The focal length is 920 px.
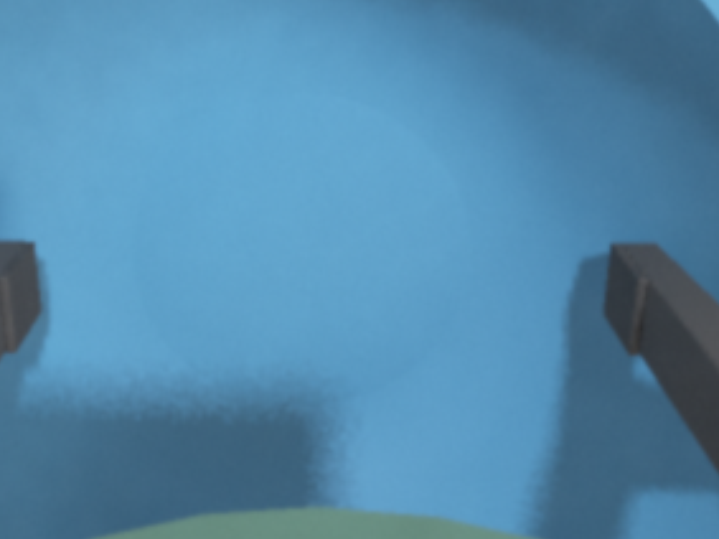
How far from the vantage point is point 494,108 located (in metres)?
0.16

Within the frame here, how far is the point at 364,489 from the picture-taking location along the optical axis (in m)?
0.19

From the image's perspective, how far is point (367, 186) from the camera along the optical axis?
16.8 centimetres

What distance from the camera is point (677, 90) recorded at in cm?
13.5

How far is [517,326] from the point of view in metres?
0.18

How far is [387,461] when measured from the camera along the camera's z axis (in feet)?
0.61

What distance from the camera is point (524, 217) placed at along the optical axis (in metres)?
0.17
